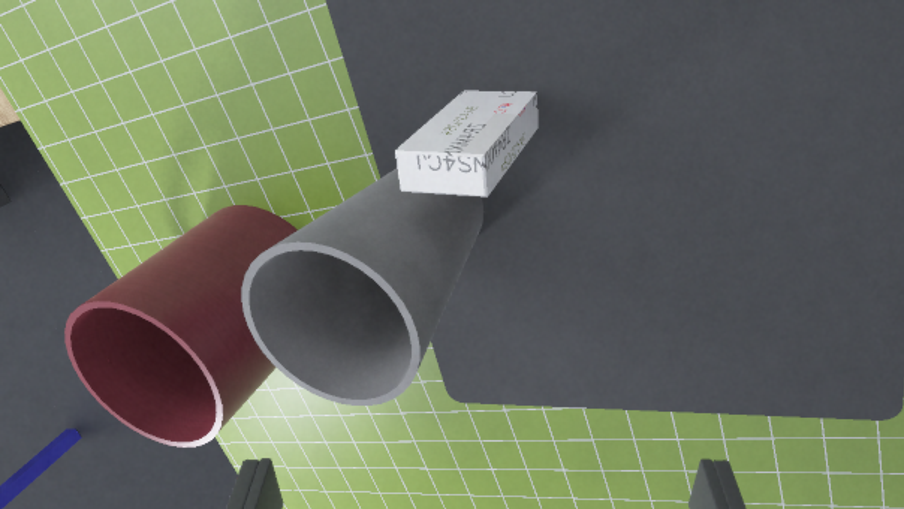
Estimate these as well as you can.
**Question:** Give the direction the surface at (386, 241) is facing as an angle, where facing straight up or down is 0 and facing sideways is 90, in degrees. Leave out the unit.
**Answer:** 84

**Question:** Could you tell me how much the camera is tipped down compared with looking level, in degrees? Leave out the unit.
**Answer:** 54

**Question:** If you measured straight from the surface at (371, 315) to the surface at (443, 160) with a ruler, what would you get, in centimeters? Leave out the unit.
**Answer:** 9.0

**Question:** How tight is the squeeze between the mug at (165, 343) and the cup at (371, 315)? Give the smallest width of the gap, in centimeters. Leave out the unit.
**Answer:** 4.4

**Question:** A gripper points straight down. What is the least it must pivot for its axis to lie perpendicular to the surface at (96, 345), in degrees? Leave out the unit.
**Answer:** 90

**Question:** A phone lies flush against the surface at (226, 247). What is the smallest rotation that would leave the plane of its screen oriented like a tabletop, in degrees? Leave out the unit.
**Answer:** 90

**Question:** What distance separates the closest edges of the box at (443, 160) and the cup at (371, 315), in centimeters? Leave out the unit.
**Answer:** 1.3

